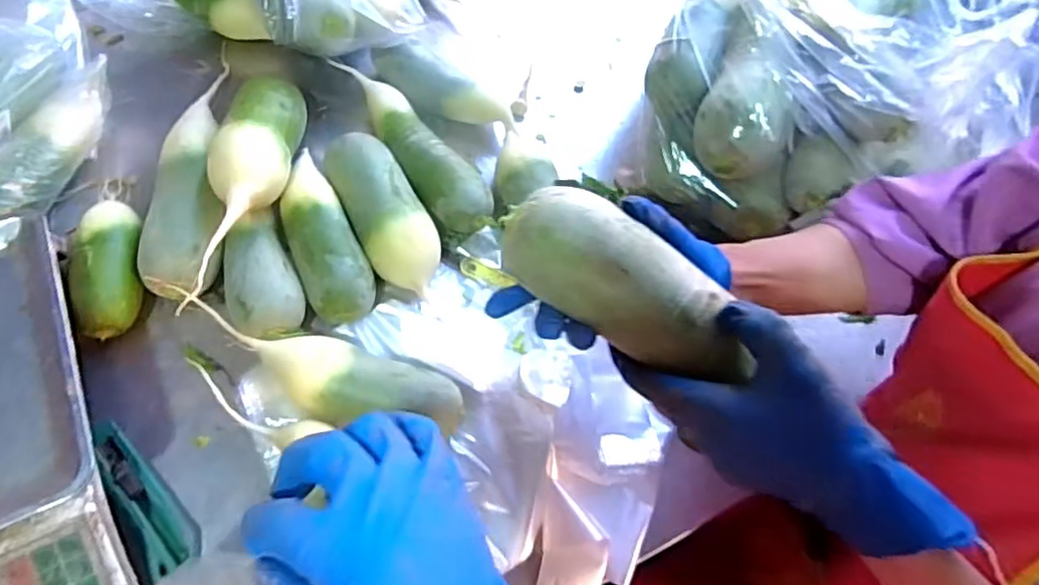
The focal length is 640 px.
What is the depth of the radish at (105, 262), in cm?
58.8
